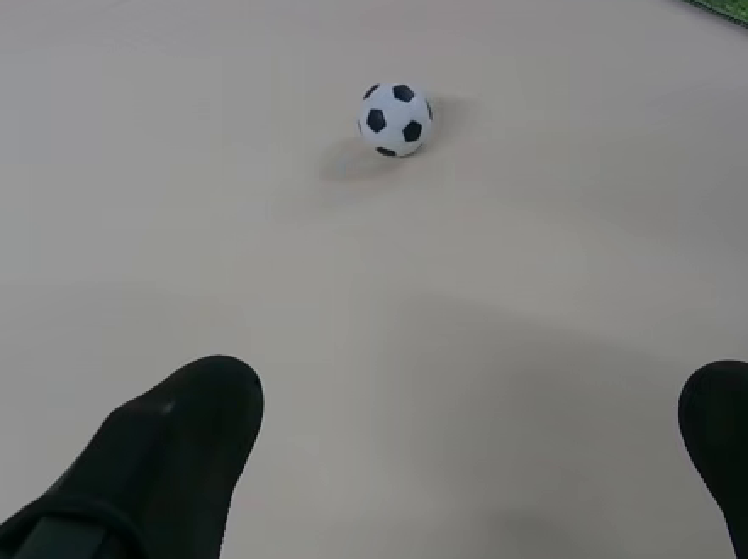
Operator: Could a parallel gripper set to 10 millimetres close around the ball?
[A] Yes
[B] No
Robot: B
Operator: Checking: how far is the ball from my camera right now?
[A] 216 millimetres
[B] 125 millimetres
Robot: A
